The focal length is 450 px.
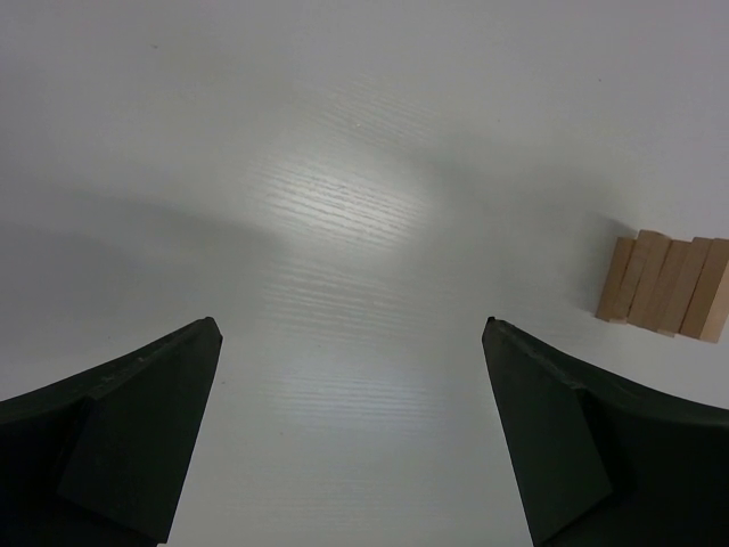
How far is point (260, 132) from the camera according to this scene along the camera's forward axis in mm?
254

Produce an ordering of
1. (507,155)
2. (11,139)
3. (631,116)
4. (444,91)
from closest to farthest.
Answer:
(11,139), (444,91), (507,155), (631,116)

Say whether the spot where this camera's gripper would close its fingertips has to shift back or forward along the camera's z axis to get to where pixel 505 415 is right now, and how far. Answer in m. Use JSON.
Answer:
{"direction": "back", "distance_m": 0.020}

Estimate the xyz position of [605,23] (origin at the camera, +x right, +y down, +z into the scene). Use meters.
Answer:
(0.177, -0.188, 0.331)

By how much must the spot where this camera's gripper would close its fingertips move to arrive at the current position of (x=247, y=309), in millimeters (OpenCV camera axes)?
(-67, 3, 123)

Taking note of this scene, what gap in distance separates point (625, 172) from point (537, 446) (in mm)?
342

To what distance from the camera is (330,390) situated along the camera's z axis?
0.307m

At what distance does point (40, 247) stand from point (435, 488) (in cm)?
32.4

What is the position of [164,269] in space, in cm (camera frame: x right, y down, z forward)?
(-11.5, -0.3, 25.0)

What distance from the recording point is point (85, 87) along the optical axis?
21.8 cm

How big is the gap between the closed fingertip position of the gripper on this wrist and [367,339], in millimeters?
162

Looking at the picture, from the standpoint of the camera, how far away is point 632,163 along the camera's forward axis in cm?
37.2

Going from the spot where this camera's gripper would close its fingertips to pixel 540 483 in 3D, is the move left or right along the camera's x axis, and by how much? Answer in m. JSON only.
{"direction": "right", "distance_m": 0.047}

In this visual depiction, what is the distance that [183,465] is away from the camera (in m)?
0.123

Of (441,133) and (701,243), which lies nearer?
(441,133)

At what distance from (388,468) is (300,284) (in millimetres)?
166

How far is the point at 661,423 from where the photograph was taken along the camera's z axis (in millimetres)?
62

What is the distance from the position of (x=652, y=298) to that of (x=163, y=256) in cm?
35.9

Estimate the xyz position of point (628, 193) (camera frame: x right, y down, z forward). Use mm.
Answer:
(221, -69, 377)

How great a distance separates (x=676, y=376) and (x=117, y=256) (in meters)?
0.521

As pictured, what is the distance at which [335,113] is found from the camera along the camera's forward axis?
26.8 cm

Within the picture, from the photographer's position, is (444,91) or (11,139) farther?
(444,91)

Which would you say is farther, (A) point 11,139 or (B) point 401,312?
(B) point 401,312

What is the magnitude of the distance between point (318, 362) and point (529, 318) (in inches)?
7.02

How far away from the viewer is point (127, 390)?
94 mm

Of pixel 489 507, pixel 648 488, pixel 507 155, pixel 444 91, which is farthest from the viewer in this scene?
pixel 489 507

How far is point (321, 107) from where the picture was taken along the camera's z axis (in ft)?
0.866
